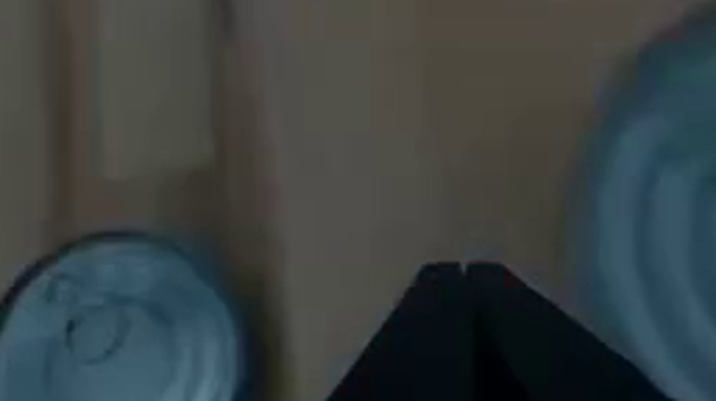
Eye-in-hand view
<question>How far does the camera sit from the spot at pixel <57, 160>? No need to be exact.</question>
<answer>34 centimeters</answer>
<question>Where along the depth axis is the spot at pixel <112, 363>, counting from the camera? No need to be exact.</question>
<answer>29 centimeters</answer>
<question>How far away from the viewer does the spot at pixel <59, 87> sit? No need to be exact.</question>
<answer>35 centimeters</answer>
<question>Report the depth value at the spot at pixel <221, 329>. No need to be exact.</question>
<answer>29 centimeters</answer>
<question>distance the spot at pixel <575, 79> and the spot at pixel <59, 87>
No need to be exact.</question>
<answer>24 centimeters</answer>
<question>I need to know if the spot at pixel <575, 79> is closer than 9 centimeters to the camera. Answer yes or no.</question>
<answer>no</answer>
